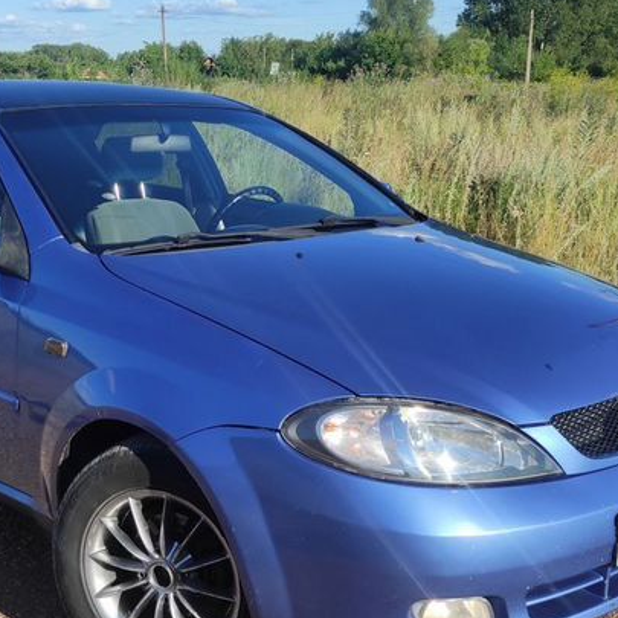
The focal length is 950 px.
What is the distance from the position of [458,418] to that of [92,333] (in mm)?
1013

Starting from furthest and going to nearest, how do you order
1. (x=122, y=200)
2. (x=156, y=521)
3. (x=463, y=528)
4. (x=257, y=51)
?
(x=257, y=51)
(x=122, y=200)
(x=156, y=521)
(x=463, y=528)

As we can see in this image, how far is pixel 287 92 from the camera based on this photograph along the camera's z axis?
14.8 m

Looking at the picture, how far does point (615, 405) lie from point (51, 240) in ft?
5.44

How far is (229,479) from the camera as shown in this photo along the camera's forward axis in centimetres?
220

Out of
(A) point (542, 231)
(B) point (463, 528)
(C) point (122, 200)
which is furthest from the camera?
(A) point (542, 231)

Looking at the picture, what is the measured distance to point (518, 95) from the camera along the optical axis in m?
17.9

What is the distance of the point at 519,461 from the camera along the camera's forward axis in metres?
2.17

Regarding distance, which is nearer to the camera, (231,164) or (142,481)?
(142,481)

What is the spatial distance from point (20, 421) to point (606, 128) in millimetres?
9356

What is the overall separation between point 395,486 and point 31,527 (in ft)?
6.46

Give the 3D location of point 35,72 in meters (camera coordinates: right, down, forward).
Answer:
(-9.69, -8.39, 33.43)

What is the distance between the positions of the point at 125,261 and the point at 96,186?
1.65 feet

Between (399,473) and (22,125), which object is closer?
(399,473)

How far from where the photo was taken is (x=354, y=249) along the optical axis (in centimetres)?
311

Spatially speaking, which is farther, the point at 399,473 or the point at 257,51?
the point at 257,51

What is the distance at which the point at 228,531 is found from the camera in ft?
7.30

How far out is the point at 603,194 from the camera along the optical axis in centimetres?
739

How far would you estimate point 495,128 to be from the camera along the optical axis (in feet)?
32.6

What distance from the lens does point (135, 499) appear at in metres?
2.47

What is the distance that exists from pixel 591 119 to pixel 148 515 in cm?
1003

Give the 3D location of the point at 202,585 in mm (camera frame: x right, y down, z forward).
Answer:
(-274, 708, 2423)

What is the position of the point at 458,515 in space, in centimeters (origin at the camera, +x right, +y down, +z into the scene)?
(33, 45, 208)
